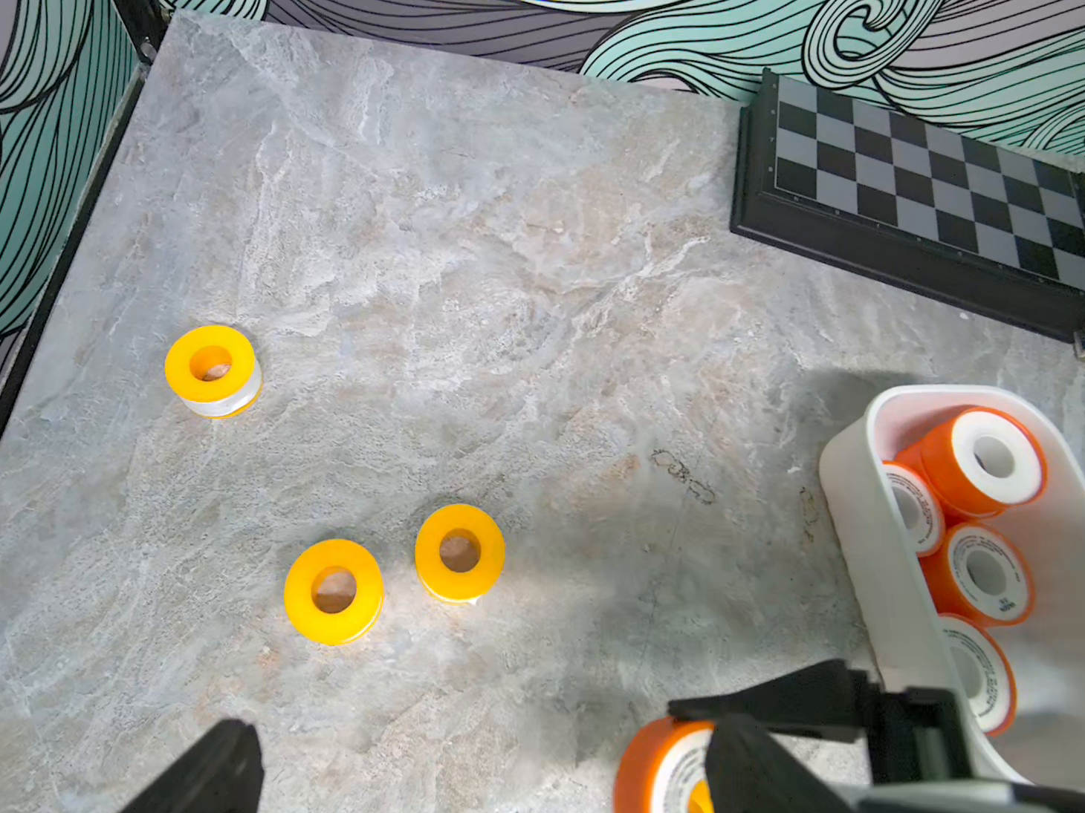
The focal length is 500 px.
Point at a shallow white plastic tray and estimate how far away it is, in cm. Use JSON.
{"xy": [1075, 647], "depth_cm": 35.8}
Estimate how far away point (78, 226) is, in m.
0.43
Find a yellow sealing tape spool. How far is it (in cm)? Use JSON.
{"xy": [456, 573], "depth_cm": 32.4}
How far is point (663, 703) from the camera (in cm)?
32.6
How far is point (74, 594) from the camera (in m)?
0.32
